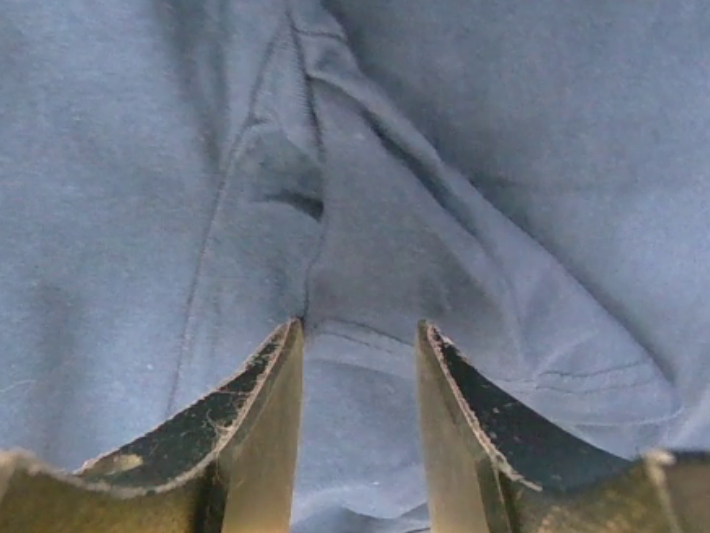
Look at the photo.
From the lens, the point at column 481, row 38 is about 12.9 cm away.
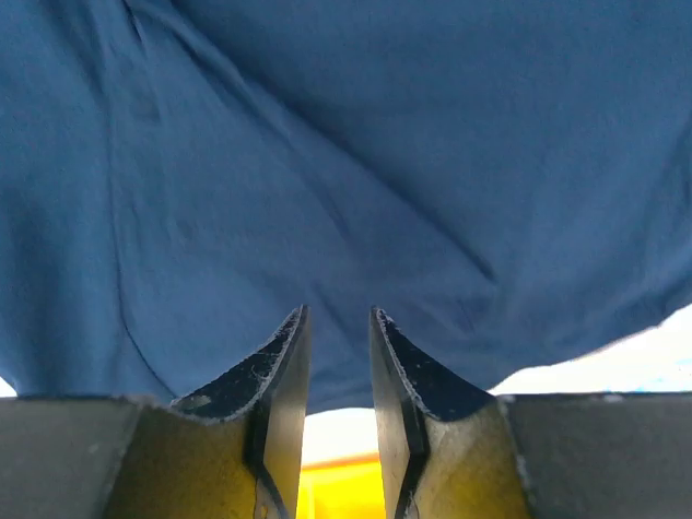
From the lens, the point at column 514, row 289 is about 23.3 cm away.
